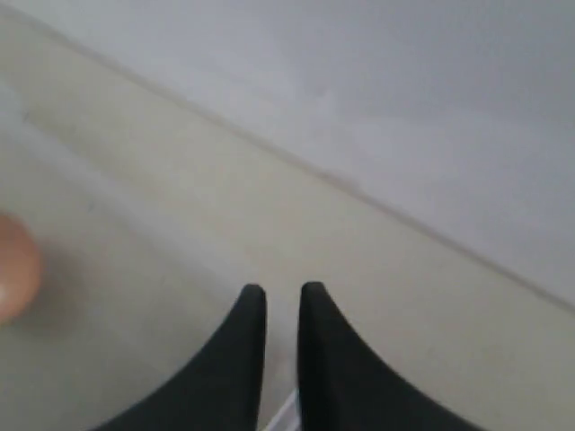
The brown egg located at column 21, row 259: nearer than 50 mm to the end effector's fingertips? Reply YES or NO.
NO
